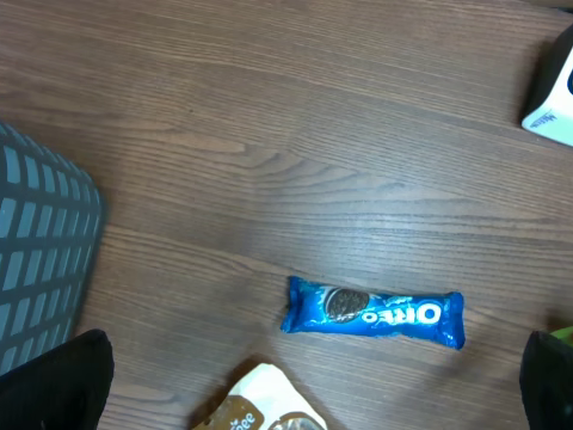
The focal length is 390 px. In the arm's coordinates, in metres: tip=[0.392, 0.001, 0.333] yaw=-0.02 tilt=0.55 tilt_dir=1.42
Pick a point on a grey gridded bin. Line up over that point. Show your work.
Grey gridded bin: pixel (16, 204)
Where the gripper would land: (287, 272)
Gap right in the picture ≈ -0.174 m
Gap up in the picture ≈ 0.052 m
Picture right, in the arm's axes = (cos(yaw), sin(yaw)) = (cos(-0.02), sin(-0.02)) = (1.000, -0.020)
Picture up, in the arm's axes = (-sin(yaw), cos(yaw)) = (0.020, 1.000)
Move = gap right × picture right + gap up × picture up = -0.174 × (1.000, -0.020) + 0.052 × (0.020, 1.000) = (-0.173, 0.055) m
New position = tip + move = (0.392, 0.001) + (-0.173, 0.055) = (0.219, 0.056) m
Length of the move = √((-0.173)² + 0.055²) = 0.182 m
Lined up before the move (within 0.02 m)? 0.182 ≥ 0.02, so no
